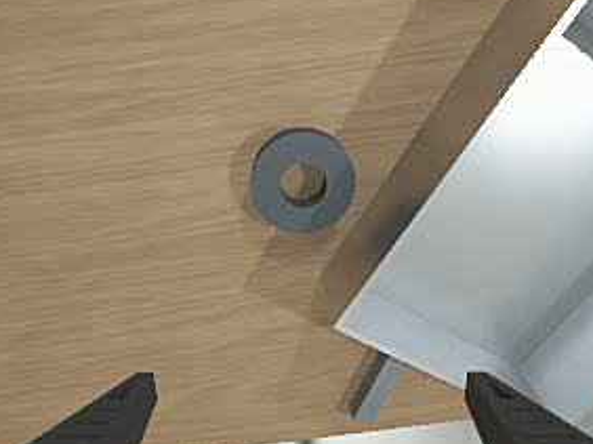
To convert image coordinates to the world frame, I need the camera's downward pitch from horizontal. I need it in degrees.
67
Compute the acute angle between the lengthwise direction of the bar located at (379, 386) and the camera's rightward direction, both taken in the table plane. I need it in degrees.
69
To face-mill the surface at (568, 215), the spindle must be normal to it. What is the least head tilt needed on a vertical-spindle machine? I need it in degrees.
0
